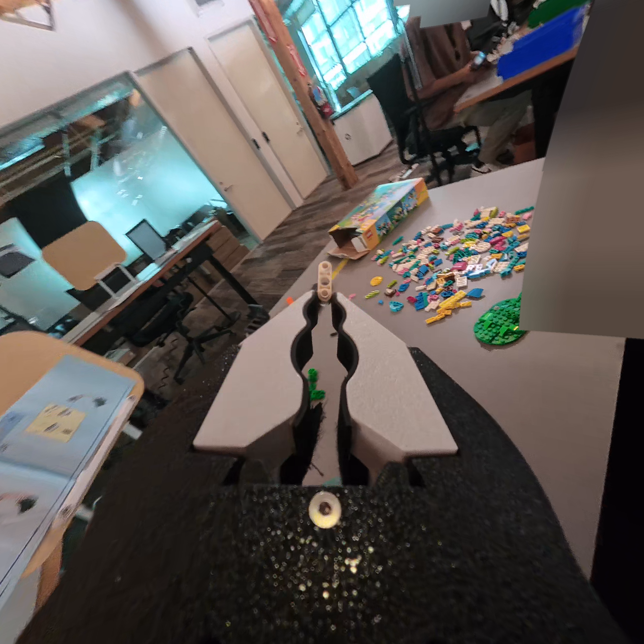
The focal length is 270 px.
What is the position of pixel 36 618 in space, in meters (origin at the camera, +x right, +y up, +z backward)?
(-0.044, -0.045, -0.041)

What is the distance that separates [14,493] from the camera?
351 mm

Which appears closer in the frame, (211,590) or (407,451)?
(211,590)

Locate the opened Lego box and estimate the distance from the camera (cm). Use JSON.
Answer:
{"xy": [383, 216], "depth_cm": 76.3}

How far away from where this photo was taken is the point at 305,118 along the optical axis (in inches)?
187.70

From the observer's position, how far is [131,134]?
329.6cm

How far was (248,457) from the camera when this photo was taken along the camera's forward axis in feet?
0.206

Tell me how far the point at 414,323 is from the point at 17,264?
5.828 ft

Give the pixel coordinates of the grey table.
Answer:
[488,400]

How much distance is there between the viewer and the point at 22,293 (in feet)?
9.069

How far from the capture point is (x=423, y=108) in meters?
1.862

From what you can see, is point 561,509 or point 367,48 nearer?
point 561,509

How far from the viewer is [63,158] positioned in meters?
2.981

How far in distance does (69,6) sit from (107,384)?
14.973 ft

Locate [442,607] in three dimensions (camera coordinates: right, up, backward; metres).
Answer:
(0.018, -0.042, -0.039)

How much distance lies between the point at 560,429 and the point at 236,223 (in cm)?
470.5

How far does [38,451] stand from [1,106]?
13.162 ft

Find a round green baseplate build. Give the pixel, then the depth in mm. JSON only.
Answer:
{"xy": [498, 324], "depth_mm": 396}

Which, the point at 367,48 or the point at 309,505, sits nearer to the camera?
the point at 309,505

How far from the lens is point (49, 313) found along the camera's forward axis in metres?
2.912

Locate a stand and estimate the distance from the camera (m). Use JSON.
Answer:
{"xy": [59, 418], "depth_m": 0.431}
